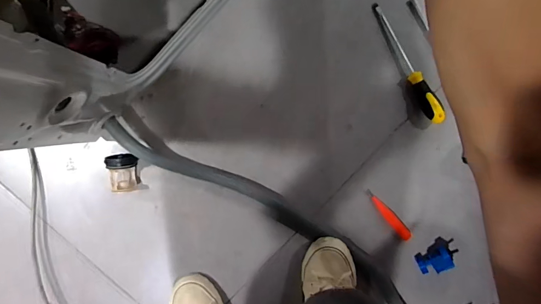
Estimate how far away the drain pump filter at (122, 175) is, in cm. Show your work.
Edges: (122, 153), (122, 192)
Physical span parallel to the image plane: about 6.9 cm
Span in the image = 192 - 153 = 39 px
Focal length: about 350 px
Depth = focal length * physical span / span in the image = 350 * 6.9 / 39 = 61.9 cm
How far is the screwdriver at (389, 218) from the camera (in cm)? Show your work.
Edges: (366, 190), (409, 239)
Physical span parallel to the image plane: about 12.6 cm
Span in the image = sqrt((409 - 366)^2 + (239 - 190)^2) = 65 px
Depth = focal length * physical span / span in the image = 350 * 12.6 / 65 = 67.8 cm
